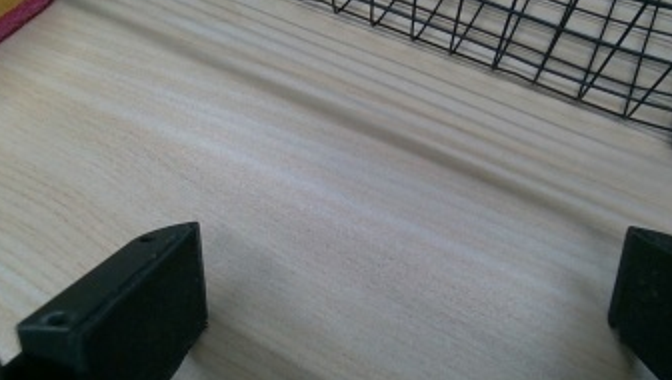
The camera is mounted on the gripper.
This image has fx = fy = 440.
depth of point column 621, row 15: 5.4 inches
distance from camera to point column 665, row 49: 5.2 inches
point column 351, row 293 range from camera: 3.9 inches
